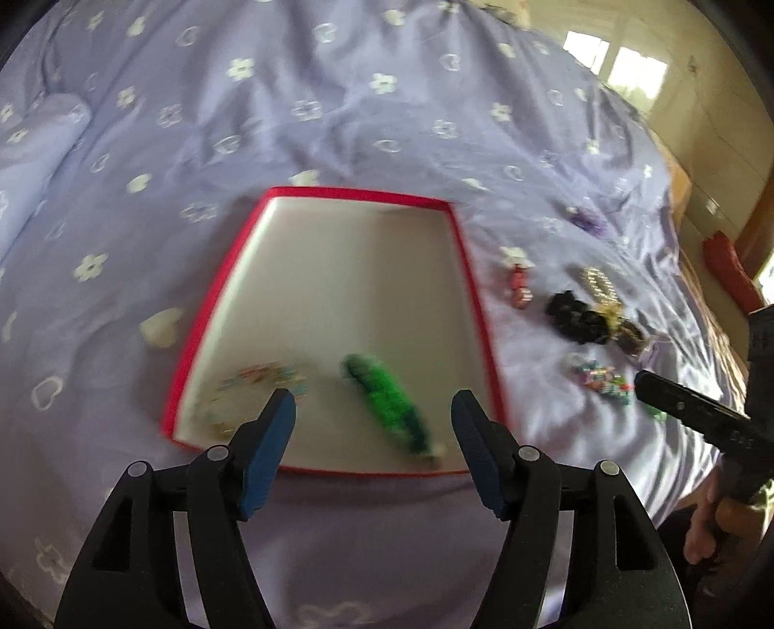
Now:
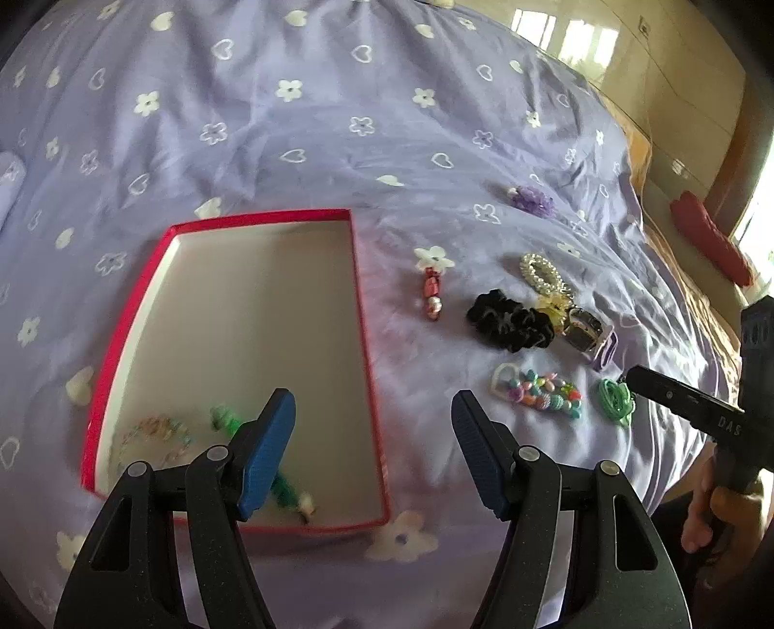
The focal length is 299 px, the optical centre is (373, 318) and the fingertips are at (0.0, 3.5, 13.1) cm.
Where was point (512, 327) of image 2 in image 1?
[581, 323]
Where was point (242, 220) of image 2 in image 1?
[347, 194]
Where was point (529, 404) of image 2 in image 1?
[593, 388]
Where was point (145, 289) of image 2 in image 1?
[246, 241]
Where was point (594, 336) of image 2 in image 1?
[638, 344]
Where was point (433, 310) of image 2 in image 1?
[521, 299]
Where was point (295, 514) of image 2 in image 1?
[425, 460]
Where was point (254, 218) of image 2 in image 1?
[359, 194]
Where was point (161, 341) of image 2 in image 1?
[265, 293]
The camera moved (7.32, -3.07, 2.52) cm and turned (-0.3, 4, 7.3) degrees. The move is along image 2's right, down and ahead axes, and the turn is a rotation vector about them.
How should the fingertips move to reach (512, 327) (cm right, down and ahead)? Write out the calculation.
Same point in image 1: (581, 323)
Lens distortion: too large to triangulate
Depth by eye ≈ 24.3 cm
Right of the camera ≈ 12.2 cm
Down from the camera ≈ 0.7 cm
From the fingertips = (right, down, depth) - fingertips = (12.2, 0.7, 24.3) - (0.0, 3.5, 13.1) = (12.2, -2.8, 11.2) cm
If I closed now, would that point be between the fingertips? no
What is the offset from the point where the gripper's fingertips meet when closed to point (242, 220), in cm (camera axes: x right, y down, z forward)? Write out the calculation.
Same point in image 1: (347, 194)
Lens distortion: too large to triangulate
Depth by eye ≈ 29.1 cm
Right of the camera ≈ -14.2 cm
Down from the camera ≈ -10.7 cm
From the fingertips = (right, down, depth) - fingertips = (-14.2, -10.7, 29.1) - (0.0, 3.5, 13.1) = (-14.2, -14.2, 16.0) cm
If I closed now, would that point be between the fingertips? no
